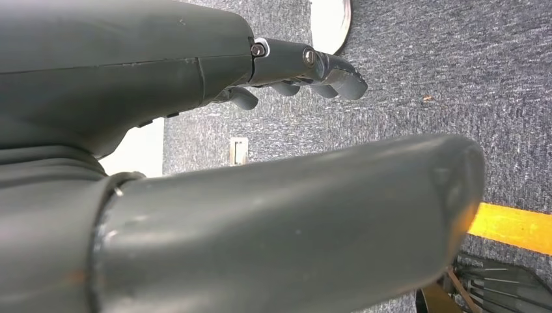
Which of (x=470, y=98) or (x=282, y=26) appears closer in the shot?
(x=470, y=98)

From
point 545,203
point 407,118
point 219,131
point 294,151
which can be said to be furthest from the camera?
point 219,131

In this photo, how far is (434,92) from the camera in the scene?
458 mm

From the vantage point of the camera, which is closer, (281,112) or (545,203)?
(545,203)

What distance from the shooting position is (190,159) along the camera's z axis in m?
1.134

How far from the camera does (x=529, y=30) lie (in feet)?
1.216

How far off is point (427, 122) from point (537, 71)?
14.6 cm

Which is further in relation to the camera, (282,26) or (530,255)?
(282,26)

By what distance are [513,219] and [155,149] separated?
4.341 feet

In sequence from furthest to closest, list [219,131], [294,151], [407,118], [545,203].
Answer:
[219,131], [294,151], [407,118], [545,203]

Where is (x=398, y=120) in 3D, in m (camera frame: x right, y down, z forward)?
(0.220, -0.068, 0.504)

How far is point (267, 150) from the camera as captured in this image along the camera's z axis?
0.780m

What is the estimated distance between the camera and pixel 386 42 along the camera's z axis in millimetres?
517

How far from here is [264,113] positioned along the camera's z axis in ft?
2.581

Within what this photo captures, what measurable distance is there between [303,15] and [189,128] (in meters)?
0.668

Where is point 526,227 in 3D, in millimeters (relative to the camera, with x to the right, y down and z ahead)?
(331, 92, 369)

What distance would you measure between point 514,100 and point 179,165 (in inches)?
43.70

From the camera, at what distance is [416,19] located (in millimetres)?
475

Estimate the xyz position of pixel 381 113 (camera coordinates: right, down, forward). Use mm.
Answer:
(198, -84, 529)

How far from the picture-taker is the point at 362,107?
559mm

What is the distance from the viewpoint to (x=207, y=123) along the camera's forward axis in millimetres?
1024

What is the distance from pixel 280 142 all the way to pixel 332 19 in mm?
311

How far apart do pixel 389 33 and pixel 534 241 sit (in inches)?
15.32
